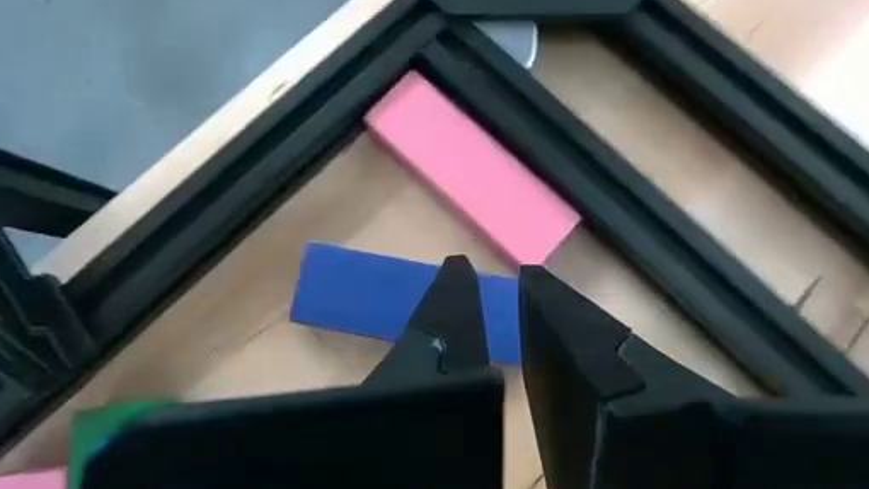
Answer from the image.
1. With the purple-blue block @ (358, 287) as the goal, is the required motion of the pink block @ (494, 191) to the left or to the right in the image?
left
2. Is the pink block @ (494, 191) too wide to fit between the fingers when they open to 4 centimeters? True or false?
false
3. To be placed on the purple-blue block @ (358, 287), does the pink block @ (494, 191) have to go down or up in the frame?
down
